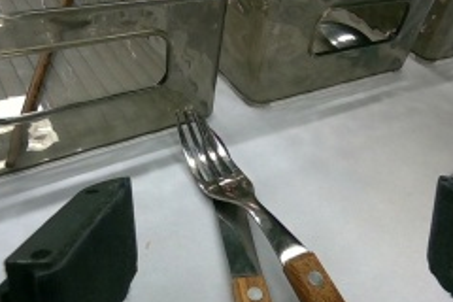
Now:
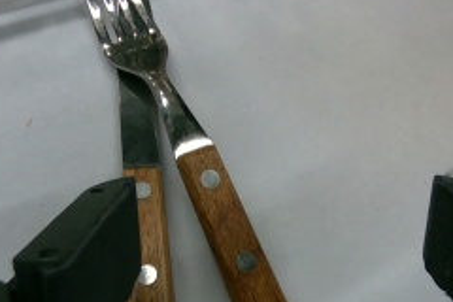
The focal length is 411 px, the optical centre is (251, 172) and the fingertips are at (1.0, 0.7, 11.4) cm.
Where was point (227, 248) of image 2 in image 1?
out of view
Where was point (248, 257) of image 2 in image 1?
out of view
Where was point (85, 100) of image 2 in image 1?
[190, 225]
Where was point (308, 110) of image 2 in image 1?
[367, 225]
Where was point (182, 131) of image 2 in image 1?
[282, 242]
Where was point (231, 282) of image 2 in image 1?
out of view
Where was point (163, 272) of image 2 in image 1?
out of view
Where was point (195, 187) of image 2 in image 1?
[304, 286]
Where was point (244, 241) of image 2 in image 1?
out of view
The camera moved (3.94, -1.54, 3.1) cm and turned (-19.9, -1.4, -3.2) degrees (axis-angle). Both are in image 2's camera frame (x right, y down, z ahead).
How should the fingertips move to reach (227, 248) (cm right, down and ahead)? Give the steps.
Same point in image 1: out of view, so can't triangulate
Depth by eye ≈ 12.1 cm
Right of the camera = (x - centre x) · depth / focal length = (227 - 251) · 12.1 / 411 = -0.7 cm
Down from the camera = (y - centre y) · depth / focal length = (248 - 172) · 12.1 / 411 = 2.2 cm
From the fingertips = (right, down, depth) - fingertips = (-0.7, 2.2, 12.1) - (1.0, 0.7, 11.4) = (-1.7, 1.5, 0.7) cm
Is that point where the fingertips would close? maybe
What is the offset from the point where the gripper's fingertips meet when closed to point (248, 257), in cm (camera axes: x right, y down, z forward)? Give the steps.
Same point in image 1: out of view, so can't triangulate
Depth by eye ≈ 12.1 cm
Right of the camera = (x - centre x) · depth / focal length = (248 - 251) · 12.1 / 411 = -0.1 cm
Down from the camera = (y - centre y) · depth / focal length = (257 - 172) · 12.1 / 411 = 2.5 cm
From the fingertips = (right, down, depth) - fingertips = (-0.1, 2.5, 12.1) - (1.0, 0.7, 11.4) = (-1.1, 1.8, 0.7) cm
Is that point where the fingertips would close? no
